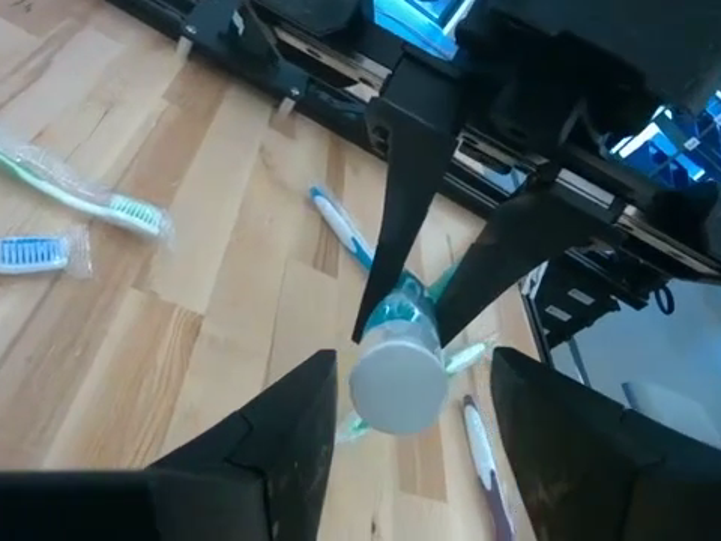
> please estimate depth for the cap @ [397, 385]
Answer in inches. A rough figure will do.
It's about 4in away.
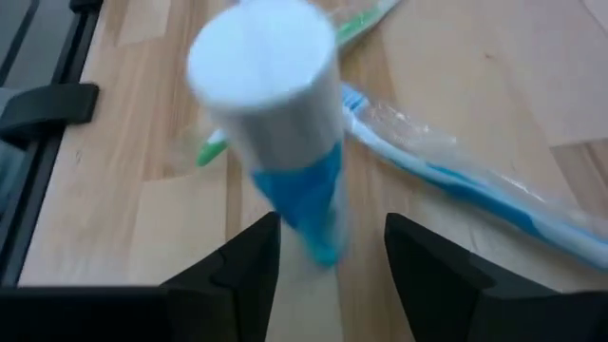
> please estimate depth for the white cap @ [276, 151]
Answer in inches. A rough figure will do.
It's about 2in away.
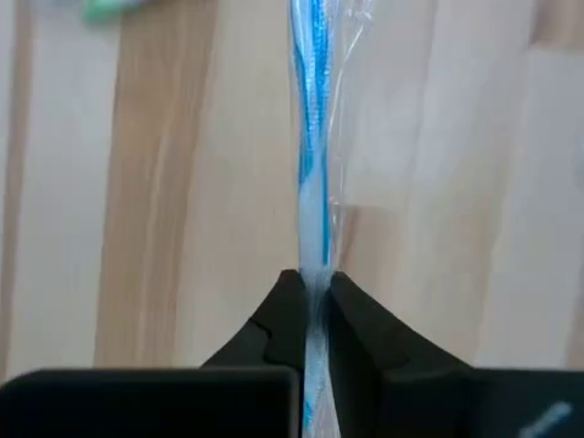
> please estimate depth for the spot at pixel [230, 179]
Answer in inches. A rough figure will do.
It's about 7in away.
